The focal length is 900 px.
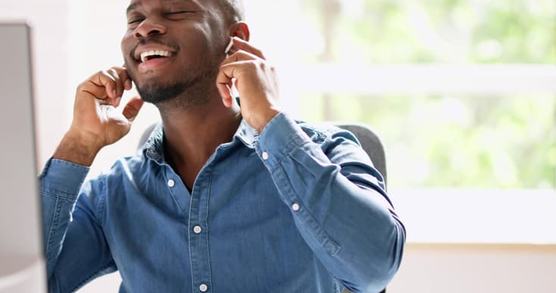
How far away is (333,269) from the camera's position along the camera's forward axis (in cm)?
143

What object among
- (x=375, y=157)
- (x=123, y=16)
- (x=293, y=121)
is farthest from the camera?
(x=123, y=16)

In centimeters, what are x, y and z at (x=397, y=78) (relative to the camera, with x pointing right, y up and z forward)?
(37, 21, 285)

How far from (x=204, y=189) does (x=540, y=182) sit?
5.35ft

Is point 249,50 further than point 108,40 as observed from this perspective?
No

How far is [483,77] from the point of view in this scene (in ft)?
9.32

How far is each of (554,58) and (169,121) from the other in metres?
1.61

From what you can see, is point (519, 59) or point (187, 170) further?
point (519, 59)

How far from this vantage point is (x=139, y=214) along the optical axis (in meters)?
1.62

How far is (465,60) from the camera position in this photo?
2.90 meters

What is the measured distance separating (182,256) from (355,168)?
34 cm

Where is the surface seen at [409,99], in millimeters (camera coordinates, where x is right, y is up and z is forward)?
(414, 150, 2898)

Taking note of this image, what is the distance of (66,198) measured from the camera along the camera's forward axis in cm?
151

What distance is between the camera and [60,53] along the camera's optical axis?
253 centimetres

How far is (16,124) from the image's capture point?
0.97 metres

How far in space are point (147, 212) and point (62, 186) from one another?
0.56ft

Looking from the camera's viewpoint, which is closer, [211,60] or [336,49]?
[211,60]

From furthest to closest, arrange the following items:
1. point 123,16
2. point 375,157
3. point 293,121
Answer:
1. point 123,16
2. point 375,157
3. point 293,121

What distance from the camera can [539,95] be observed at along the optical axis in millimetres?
2875

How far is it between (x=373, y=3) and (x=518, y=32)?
18.1 inches

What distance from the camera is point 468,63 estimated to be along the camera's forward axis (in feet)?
9.51

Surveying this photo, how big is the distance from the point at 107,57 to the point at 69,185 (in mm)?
1137

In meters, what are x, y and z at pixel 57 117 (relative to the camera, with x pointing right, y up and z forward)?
(-0.63, 0.08, 2.53)
